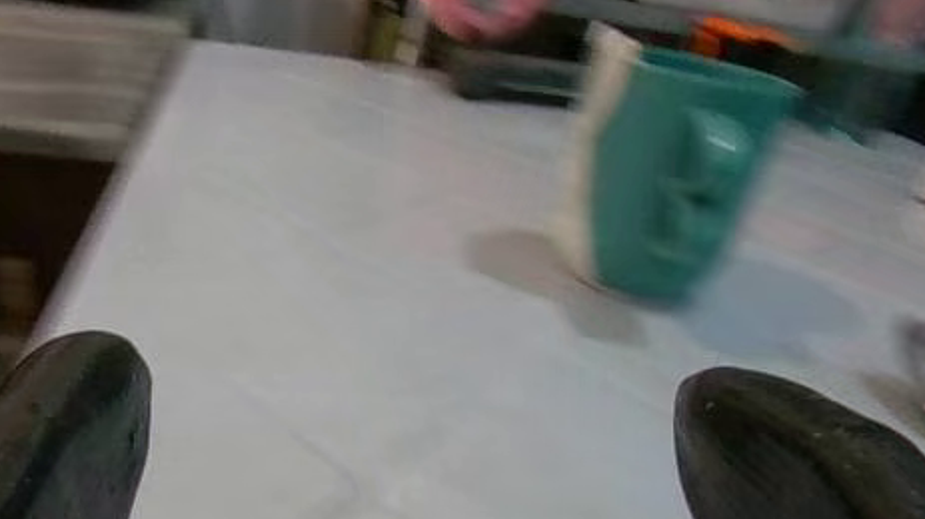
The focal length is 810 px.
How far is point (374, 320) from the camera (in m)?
0.31
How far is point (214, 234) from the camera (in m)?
0.36
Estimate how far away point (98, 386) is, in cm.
8.4
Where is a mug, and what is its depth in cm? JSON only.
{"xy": [672, 164], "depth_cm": 30.7}
